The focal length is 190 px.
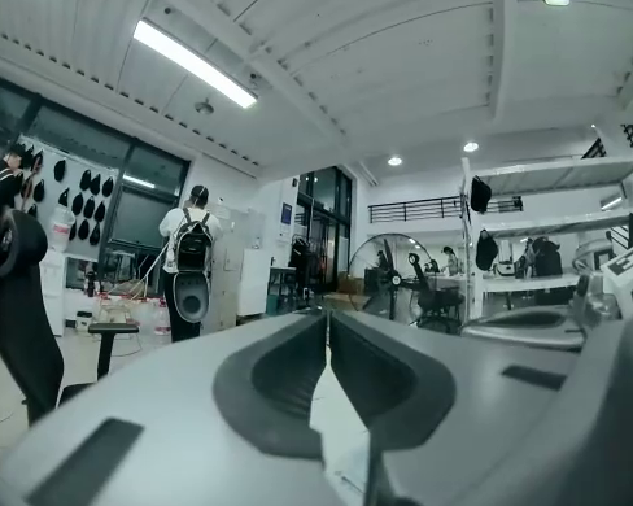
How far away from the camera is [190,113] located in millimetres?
1941

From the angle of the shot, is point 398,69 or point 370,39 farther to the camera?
point 398,69

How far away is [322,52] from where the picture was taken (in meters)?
1.140

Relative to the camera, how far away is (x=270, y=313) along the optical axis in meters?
3.215

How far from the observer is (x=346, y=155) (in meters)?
2.464

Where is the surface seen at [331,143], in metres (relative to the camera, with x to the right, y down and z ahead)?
(0.206, -1.558, 2.506)

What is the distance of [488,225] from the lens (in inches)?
42.83

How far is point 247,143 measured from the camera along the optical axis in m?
2.667

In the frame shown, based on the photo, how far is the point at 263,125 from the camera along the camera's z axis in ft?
7.286

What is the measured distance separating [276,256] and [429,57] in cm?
384.6

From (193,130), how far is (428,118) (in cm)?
327.7

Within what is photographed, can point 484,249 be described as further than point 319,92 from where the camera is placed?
No

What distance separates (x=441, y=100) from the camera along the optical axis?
1.472 meters

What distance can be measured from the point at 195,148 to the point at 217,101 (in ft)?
3.188

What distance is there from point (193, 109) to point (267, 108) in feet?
3.378

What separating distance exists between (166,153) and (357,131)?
115.18 inches

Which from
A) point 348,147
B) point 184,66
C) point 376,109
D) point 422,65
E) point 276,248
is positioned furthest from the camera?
point 276,248

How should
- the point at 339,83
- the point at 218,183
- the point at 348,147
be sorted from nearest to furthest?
the point at 339,83, the point at 348,147, the point at 218,183

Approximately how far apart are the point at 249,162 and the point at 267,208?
3.103 ft

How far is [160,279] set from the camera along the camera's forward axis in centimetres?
247.7

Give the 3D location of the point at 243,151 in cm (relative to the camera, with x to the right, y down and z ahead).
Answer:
(-125.4, -166.4, 289.1)

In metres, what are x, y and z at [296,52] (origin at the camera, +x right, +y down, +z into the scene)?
(-0.199, -1.702, 1.153)

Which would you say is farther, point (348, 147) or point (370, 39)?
point (348, 147)
